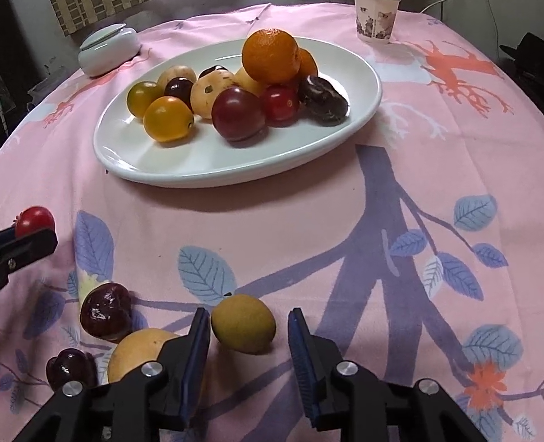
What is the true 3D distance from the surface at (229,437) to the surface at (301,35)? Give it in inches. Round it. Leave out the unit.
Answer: 19
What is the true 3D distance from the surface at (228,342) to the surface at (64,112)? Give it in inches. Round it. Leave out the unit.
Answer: 19
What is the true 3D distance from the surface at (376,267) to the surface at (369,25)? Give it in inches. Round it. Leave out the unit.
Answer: 15
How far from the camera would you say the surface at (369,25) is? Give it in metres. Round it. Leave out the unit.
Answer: 0.32
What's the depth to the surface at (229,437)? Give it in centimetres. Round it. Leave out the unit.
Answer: 10
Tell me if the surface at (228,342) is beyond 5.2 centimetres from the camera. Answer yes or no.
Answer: Yes.
